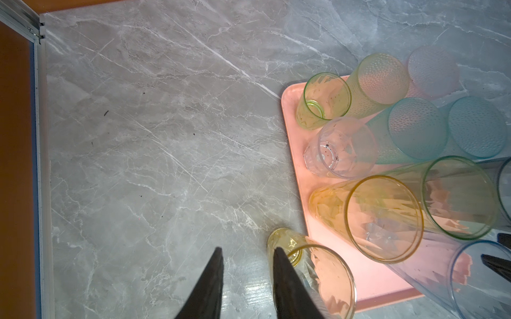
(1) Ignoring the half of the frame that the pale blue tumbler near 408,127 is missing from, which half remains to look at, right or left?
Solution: right
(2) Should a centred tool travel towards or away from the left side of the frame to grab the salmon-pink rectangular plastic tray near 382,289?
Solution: away from
